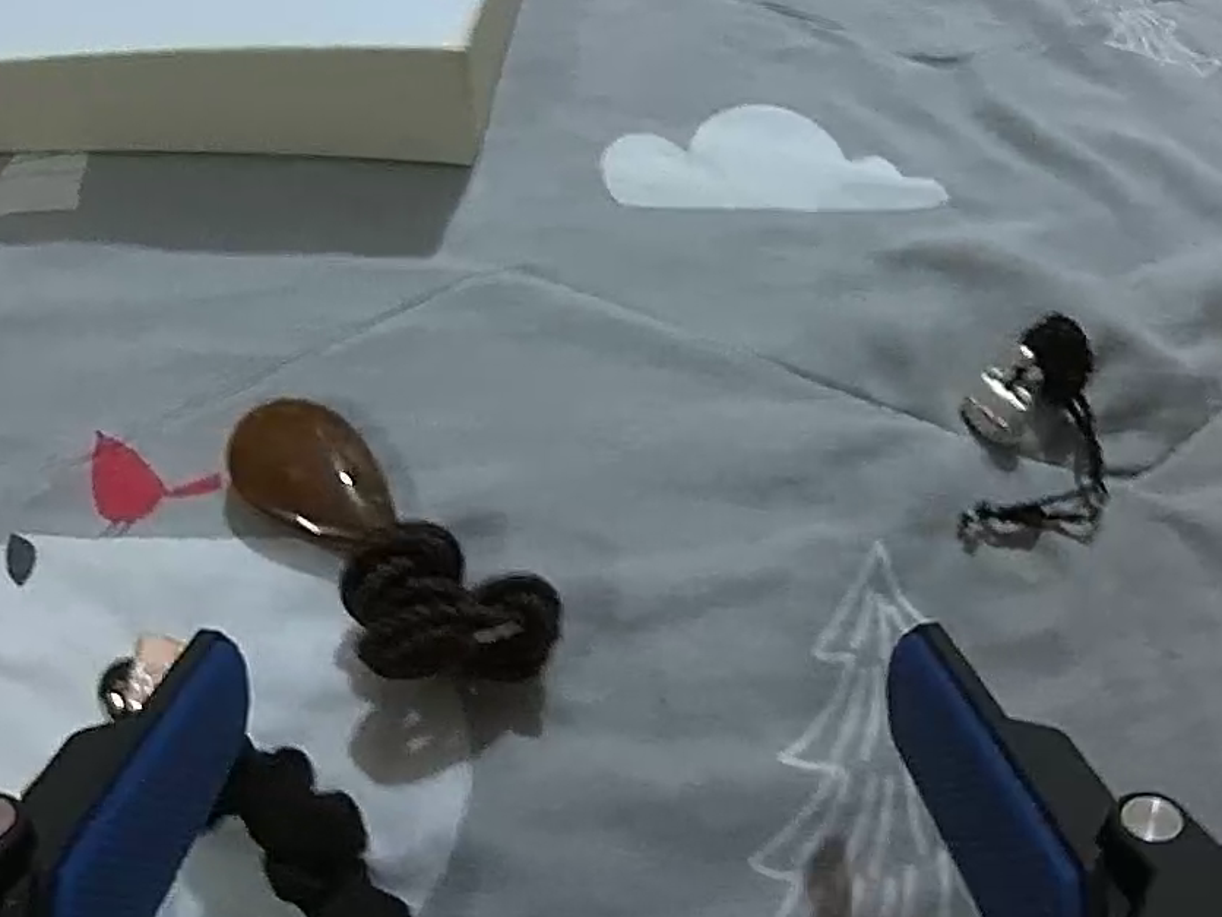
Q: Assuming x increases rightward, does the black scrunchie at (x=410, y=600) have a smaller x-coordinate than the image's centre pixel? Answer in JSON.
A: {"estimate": "yes"}
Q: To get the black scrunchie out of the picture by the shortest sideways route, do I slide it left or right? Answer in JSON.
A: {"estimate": "left"}
